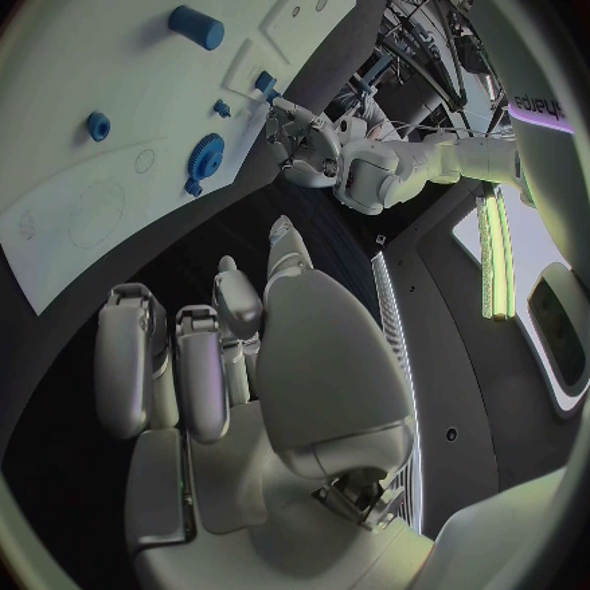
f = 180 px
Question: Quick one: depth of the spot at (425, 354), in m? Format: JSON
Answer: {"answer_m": 1.384}

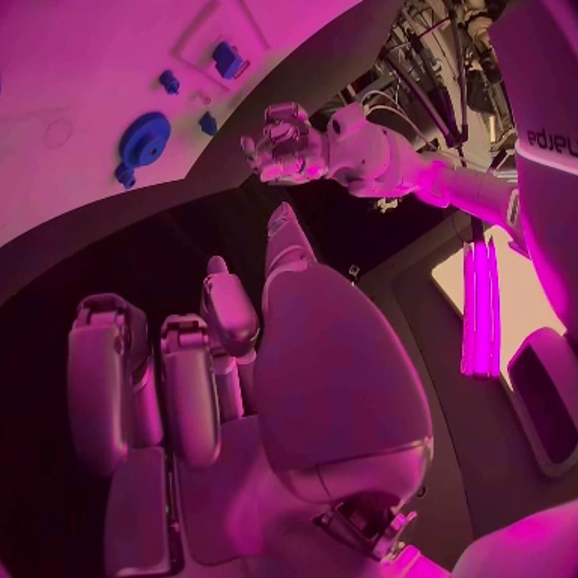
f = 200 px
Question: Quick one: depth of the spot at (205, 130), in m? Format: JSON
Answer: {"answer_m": 0.230}

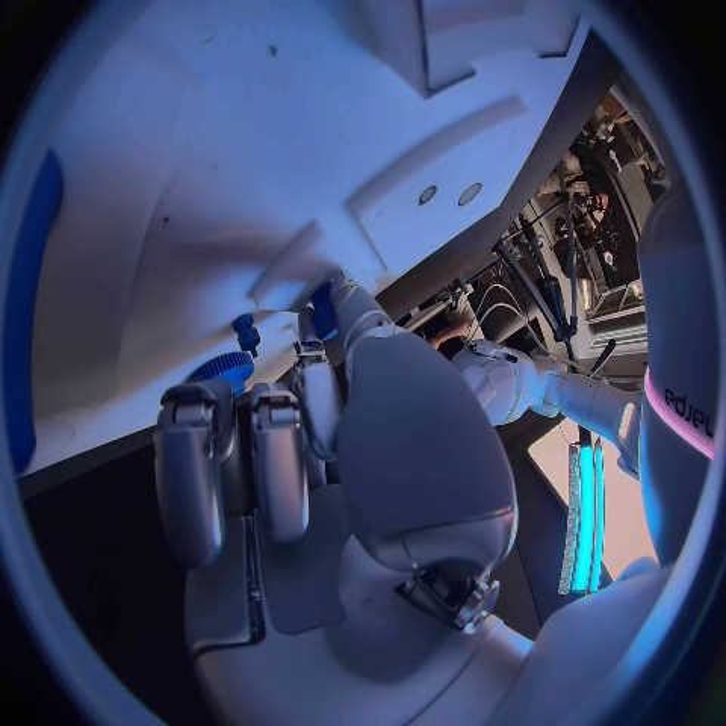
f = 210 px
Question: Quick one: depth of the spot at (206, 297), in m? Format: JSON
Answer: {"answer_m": 0.080}

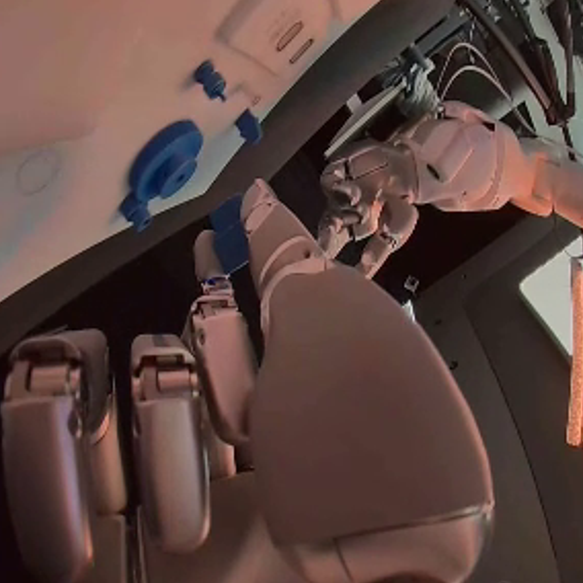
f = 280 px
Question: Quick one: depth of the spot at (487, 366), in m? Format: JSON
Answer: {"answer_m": 1.681}

